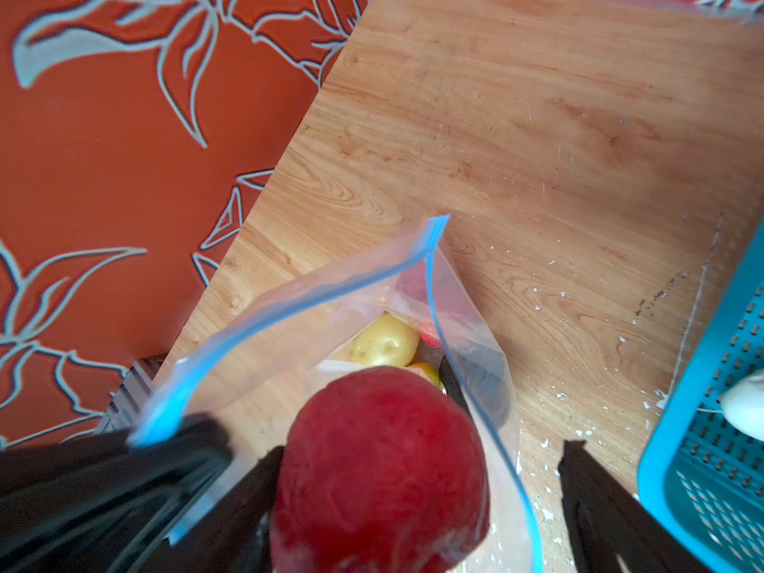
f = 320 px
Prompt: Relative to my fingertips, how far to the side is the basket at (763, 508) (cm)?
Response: right: 26.0

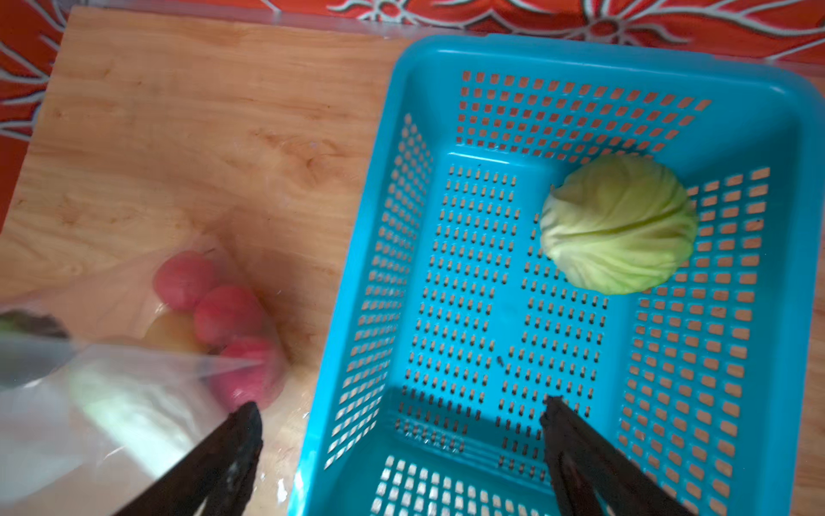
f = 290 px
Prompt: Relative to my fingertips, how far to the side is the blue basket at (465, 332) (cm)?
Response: right: 6.4

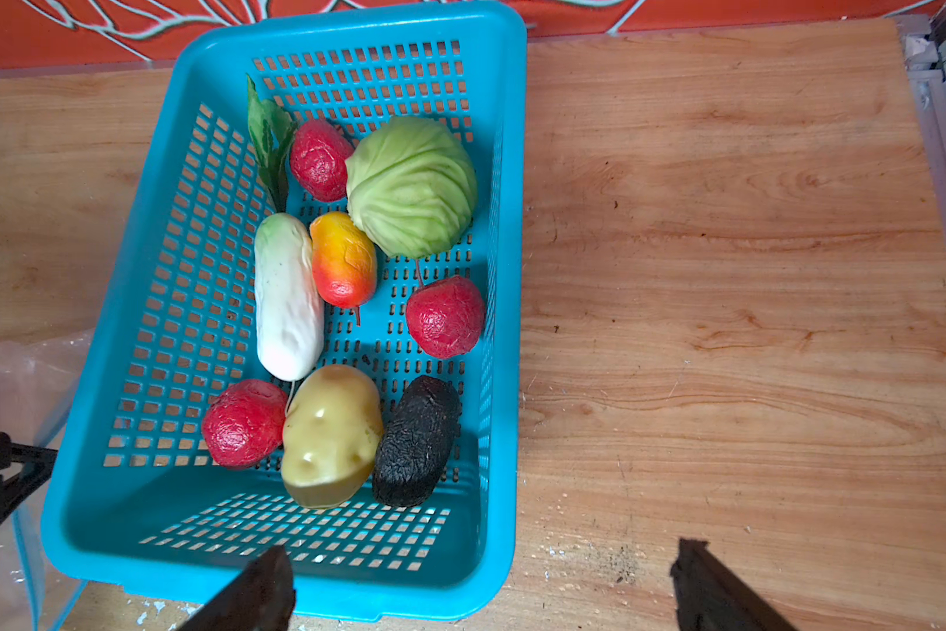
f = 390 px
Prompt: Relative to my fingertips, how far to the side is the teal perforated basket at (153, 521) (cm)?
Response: left: 20.4

